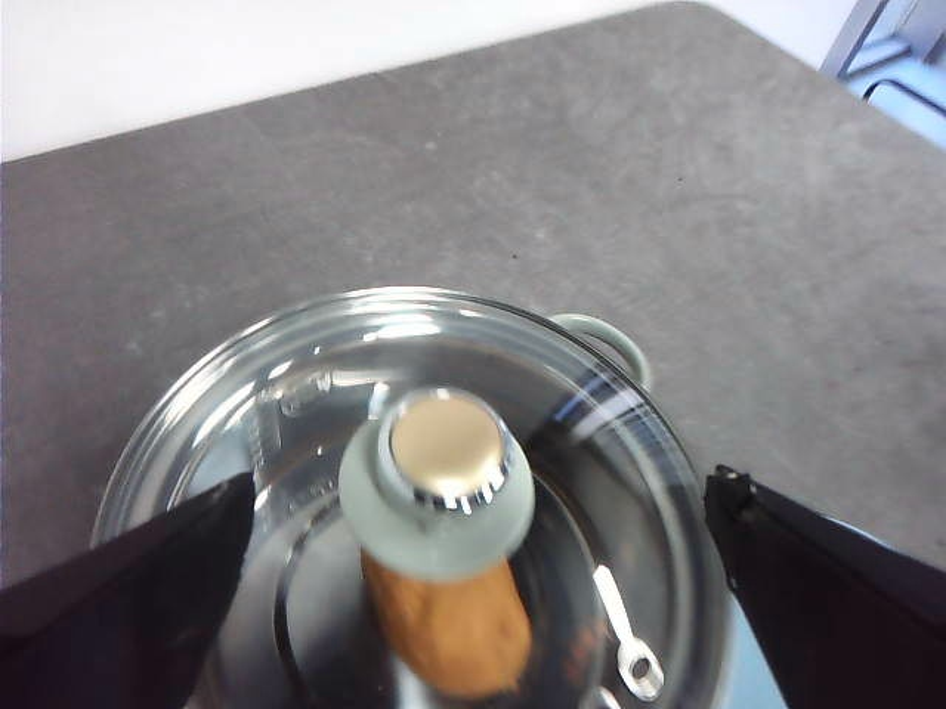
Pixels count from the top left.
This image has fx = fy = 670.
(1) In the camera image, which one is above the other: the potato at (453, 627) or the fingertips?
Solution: the fingertips
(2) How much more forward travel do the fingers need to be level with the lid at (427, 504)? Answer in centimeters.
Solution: around 7.4 centimeters
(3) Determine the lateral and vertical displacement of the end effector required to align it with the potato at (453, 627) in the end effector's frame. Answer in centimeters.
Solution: left by 1.3 centimeters, then down by 13.0 centimeters
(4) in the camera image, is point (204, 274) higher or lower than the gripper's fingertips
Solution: higher
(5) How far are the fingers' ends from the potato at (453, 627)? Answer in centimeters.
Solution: around 16.8 centimeters
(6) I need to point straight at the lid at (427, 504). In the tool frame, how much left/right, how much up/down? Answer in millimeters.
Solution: left by 18 millimeters, then down by 51 millimeters
